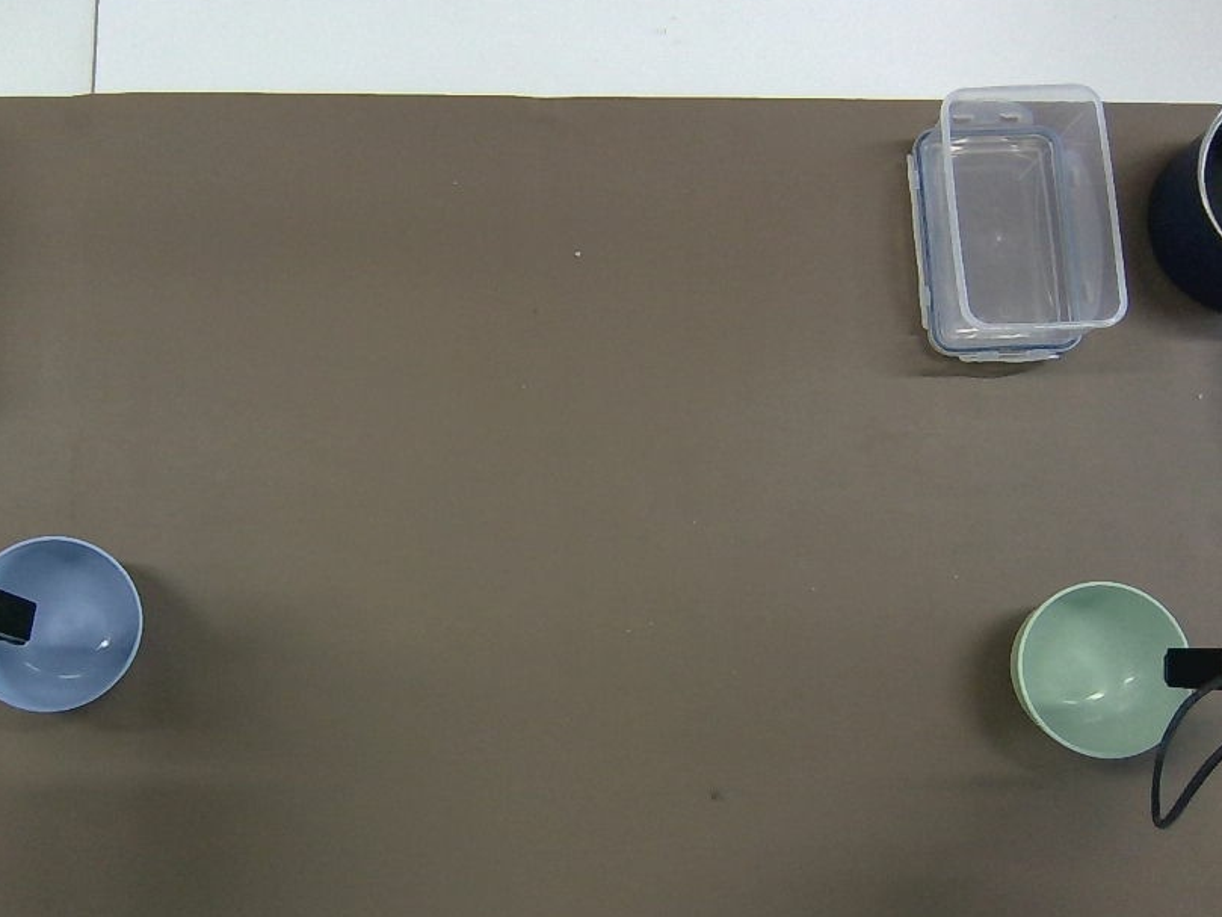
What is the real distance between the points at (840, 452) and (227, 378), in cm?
52.1
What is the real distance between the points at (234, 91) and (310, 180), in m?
0.10
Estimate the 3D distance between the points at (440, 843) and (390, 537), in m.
0.25
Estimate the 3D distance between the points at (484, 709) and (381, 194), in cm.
44.6
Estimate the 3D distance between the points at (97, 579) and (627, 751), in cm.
45.4
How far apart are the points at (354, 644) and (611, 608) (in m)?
0.21
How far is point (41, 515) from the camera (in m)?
0.85
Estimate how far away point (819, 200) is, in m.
0.89
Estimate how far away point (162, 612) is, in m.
0.85
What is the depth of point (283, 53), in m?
0.91
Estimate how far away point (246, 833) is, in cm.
83.2
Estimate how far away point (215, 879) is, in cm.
82.7
